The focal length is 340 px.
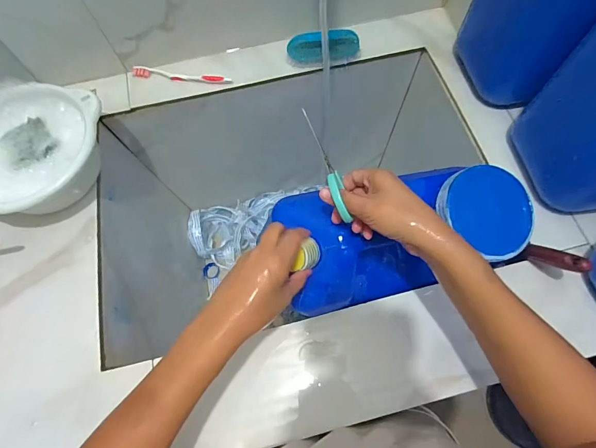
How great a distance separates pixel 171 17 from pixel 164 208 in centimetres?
40.9

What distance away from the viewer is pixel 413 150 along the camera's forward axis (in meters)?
0.79

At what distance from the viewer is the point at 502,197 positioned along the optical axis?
427mm

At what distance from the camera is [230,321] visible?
31.4 cm

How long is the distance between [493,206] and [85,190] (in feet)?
1.88

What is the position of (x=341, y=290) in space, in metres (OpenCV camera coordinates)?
(0.051, 0.080, 0.412)

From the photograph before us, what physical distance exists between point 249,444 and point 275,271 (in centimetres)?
22.4

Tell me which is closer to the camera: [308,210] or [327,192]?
[327,192]

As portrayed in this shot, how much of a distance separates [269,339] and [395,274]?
0.19 metres

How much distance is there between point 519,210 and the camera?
1.397 ft

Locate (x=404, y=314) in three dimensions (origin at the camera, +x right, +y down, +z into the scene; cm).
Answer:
(13.9, 11.8, 44.8)

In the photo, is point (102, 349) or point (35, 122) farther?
point (35, 122)

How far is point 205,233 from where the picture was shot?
919mm

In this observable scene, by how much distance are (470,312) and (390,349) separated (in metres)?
0.15

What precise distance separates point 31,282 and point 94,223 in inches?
4.55

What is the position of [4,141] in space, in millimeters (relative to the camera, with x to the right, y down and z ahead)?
(-433, -122, 509)

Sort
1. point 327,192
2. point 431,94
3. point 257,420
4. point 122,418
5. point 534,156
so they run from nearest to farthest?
point 122,418 → point 327,192 → point 257,420 → point 534,156 → point 431,94

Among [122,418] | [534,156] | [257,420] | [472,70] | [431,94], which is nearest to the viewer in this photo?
[122,418]

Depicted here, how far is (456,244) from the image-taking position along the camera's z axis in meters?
0.30

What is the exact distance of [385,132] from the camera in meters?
0.81

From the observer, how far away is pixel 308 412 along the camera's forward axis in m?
0.41

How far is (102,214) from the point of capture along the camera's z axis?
0.53m

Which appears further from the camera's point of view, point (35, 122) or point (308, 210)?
point (35, 122)
